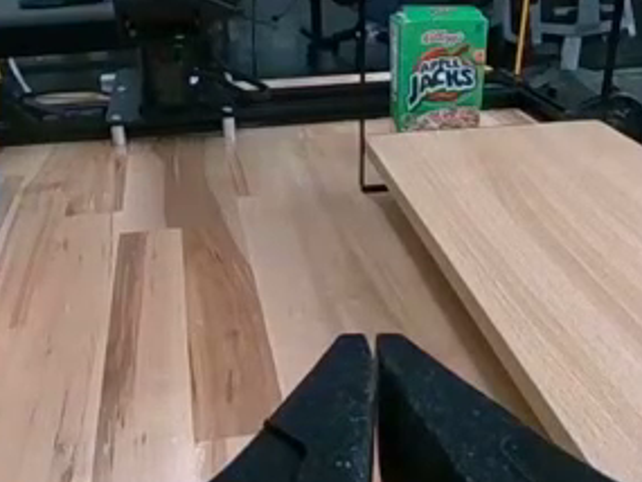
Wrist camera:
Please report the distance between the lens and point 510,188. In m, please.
about 0.472 m
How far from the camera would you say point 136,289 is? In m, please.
about 0.458 m
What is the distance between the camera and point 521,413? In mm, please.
about 347 mm
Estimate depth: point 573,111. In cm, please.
about 70.7 cm
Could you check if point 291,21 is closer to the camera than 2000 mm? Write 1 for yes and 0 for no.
0
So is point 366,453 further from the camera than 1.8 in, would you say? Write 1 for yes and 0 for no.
1
